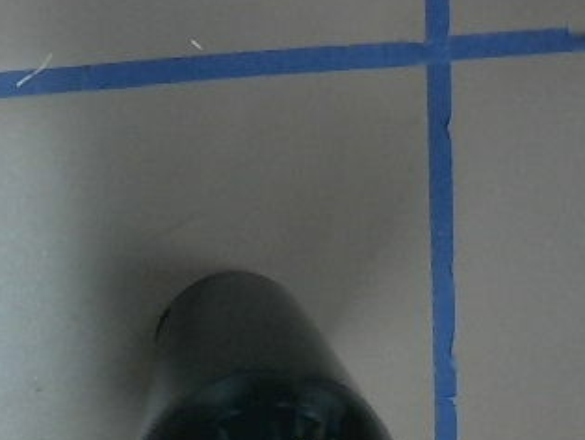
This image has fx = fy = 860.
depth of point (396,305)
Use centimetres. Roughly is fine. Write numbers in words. Thirty-seven centimetres
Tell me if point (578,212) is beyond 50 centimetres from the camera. No
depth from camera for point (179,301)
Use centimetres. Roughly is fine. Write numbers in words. Thirty-four centimetres
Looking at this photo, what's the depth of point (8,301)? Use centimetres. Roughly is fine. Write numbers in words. Thirty-five centimetres
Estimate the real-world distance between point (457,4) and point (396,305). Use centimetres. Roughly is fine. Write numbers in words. Twelve centimetres
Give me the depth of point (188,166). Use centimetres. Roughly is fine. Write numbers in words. Thirty-five centimetres
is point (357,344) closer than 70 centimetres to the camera Yes
